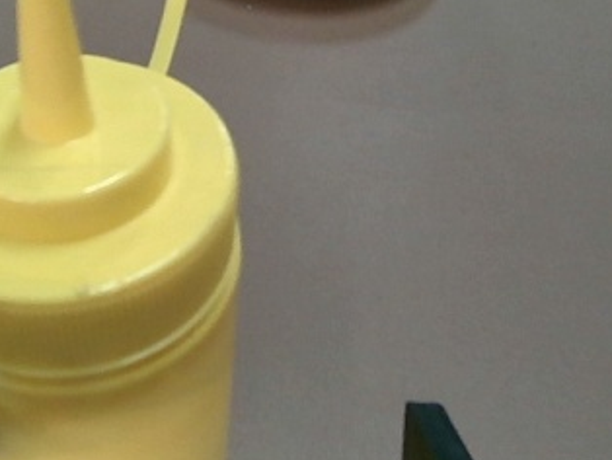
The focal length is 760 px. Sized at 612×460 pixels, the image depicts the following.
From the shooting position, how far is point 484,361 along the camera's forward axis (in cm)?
30.6

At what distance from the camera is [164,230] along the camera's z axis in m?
0.12

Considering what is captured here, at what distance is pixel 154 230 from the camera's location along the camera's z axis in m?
0.12

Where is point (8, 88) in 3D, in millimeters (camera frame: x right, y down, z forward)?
(-53, -25, 128)

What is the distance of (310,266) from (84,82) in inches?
8.29

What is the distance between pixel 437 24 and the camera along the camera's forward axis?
457 millimetres

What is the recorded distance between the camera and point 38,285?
0.367 ft

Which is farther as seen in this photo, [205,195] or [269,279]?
[269,279]

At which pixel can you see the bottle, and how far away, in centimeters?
[80,318], 11.5 centimeters

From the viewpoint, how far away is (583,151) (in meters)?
0.39

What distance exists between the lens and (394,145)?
0.38m

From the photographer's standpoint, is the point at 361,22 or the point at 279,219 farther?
the point at 361,22

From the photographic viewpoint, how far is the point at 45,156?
0.388 ft

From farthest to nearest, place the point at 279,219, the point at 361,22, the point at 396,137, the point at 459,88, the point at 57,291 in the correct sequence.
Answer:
the point at 361,22, the point at 459,88, the point at 396,137, the point at 279,219, the point at 57,291

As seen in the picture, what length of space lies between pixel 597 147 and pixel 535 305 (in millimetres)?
115

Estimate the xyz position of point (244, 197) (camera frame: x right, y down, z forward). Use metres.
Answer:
(-0.029, -0.015, 0.349)

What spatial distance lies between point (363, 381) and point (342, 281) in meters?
0.05
